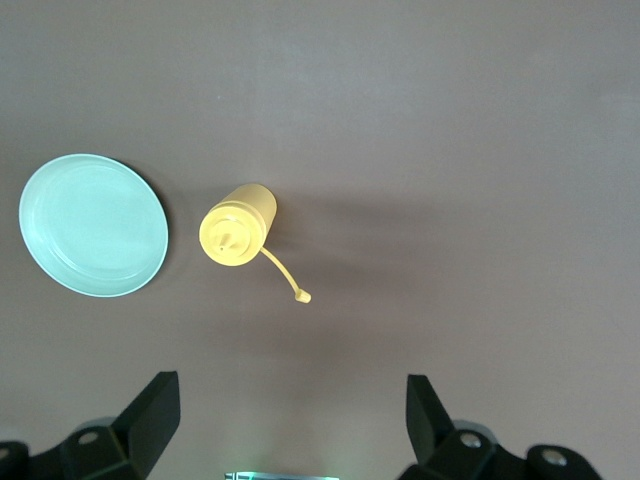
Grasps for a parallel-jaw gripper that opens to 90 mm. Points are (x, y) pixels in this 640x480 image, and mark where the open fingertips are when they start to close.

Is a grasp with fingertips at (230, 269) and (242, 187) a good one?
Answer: Yes

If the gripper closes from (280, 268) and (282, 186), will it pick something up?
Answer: No

